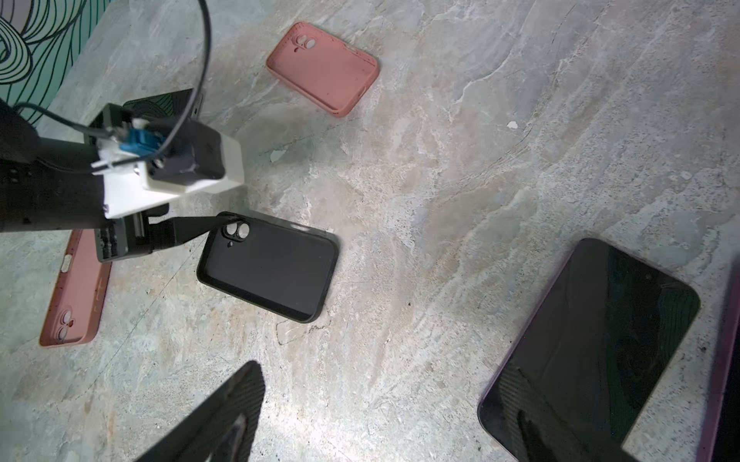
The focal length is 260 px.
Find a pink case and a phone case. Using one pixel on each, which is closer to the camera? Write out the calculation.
Pink case: at (324, 68), depth ≈ 31.5 cm
Phone case: at (268, 268), depth ≈ 26.1 cm
Compare the depths: 26.1 < 31.5
Answer: phone case
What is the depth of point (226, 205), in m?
0.301
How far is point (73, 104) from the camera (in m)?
0.462
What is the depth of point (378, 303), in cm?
22.3
